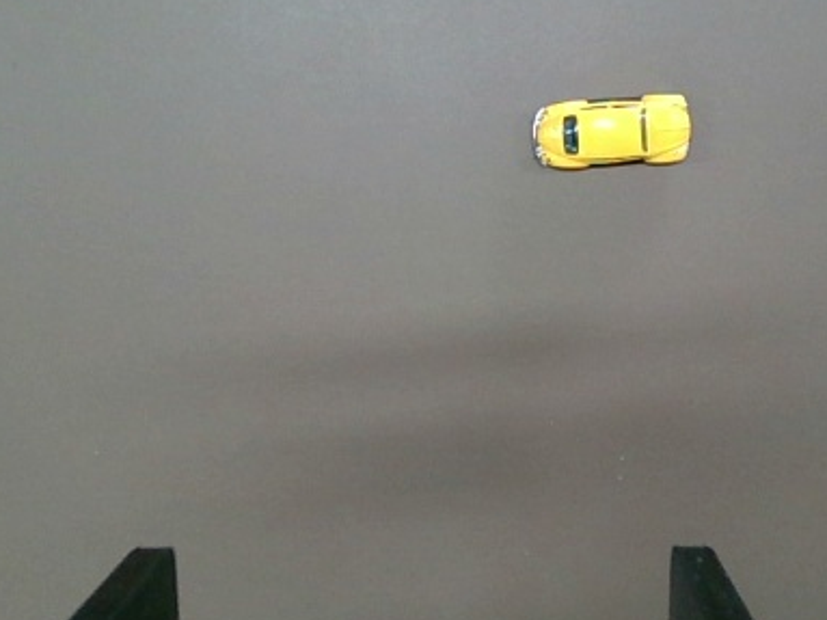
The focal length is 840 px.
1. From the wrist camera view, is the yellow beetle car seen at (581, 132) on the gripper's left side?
No.
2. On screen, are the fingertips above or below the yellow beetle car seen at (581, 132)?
Below.
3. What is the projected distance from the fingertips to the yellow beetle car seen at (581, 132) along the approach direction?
41.5 centimeters.
